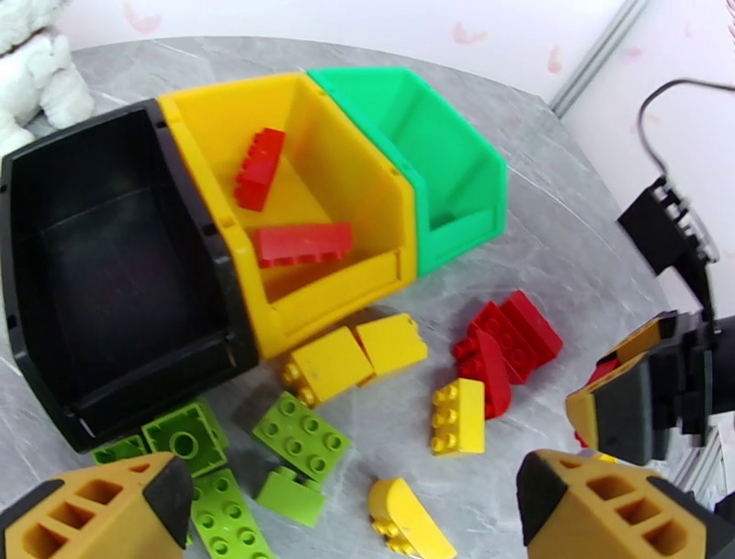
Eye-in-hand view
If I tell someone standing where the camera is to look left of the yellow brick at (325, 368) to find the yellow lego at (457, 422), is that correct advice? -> no
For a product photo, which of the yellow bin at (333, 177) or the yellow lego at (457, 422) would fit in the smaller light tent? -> the yellow lego
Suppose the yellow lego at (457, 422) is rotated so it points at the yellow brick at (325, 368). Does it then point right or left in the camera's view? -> left
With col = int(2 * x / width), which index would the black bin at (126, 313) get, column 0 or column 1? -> column 0
